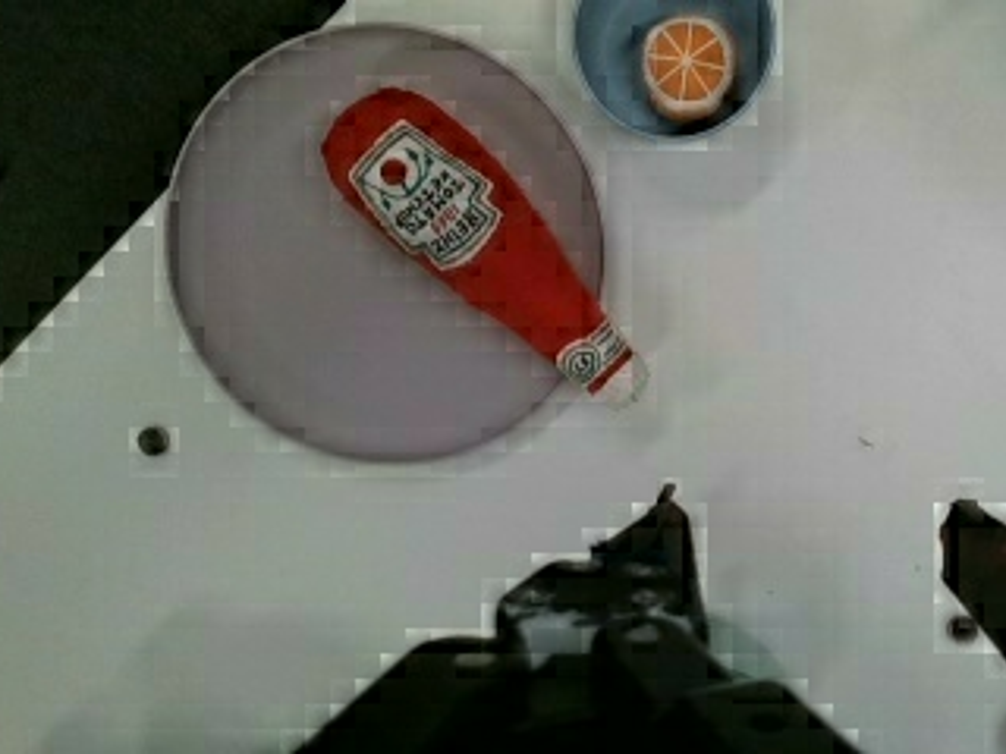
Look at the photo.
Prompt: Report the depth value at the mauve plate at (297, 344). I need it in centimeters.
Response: 53.1

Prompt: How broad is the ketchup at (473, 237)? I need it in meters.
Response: 0.060

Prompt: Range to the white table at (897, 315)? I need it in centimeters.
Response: 56.1

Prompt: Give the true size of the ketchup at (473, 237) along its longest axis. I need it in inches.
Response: 8.4

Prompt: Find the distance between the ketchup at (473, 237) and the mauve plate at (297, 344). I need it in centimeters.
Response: 11.7

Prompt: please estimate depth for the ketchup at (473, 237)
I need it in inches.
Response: 20.0

